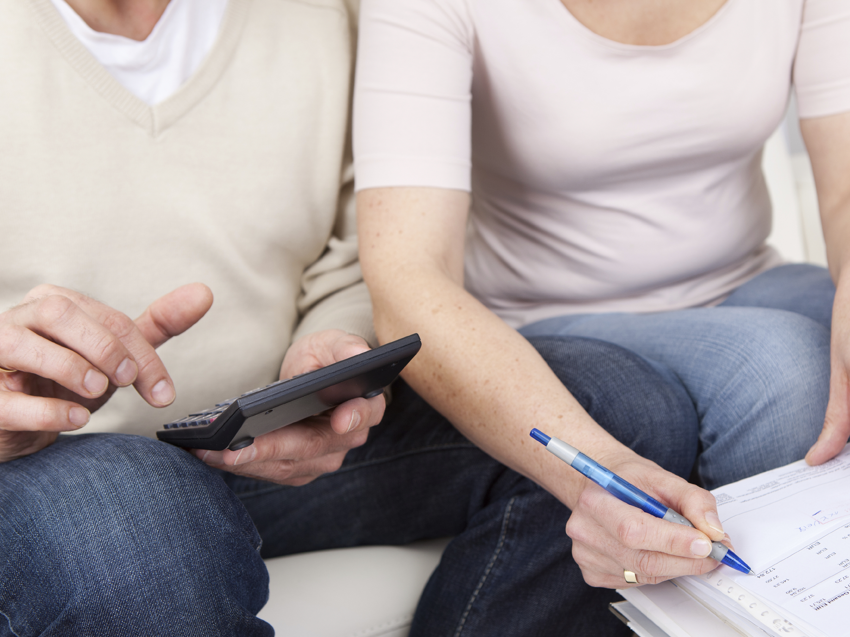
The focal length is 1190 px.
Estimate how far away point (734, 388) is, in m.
0.788
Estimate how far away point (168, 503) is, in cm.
66.3
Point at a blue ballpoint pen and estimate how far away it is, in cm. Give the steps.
Location: (630, 494)
Edge pixels: (529, 432), (754, 574)
Size in the image = sqrt((754 - 529)**2 + (574 - 432)**2) = 266 px
Actual size ~ 13.4 cm
Depth = focal length * actual size / size in the image = 1190 * 13.4 / 266 = 59.9 cm
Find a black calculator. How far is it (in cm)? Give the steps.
Location: (291, 398)
Edge pixels: (159, 440), (422, 346)
Size in the image = sqrt((422 - 159)**2 + (440 - 346)**2) = 279 px
Actual size ~ 15.1 cm
Depth = focal length * actual size / size in the image = 1190 * 15.1 / 279 = 64.4 cm
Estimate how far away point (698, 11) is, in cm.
87.4
